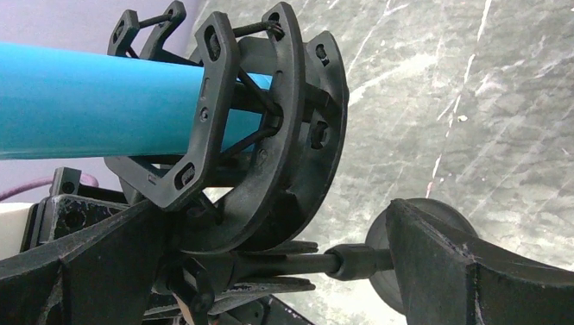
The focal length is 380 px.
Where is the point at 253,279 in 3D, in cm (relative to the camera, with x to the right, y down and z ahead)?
(-1.6, 5.5, 17.6)

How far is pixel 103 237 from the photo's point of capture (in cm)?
10.0

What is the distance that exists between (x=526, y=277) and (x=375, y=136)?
0.345 m

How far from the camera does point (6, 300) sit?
0.066 m

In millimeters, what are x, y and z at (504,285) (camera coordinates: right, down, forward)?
(39, 22, 67)

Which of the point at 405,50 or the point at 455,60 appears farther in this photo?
the point at 405,50

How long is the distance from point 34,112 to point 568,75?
0.361 metres

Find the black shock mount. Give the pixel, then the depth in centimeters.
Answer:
(265,116), 10.9 centimeters

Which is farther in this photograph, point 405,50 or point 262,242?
point 405,50

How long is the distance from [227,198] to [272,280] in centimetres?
7.8

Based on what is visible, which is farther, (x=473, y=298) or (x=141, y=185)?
(x=141, y=185)

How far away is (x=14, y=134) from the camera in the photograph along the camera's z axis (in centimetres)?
10.0

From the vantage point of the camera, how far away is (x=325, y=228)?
16.80 inches

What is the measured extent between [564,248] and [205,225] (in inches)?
11.49

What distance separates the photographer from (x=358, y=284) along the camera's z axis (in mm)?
389

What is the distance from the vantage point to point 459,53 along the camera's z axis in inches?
14.12

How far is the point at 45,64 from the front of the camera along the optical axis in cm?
10.3

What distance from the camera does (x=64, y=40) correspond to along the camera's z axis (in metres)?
0.565
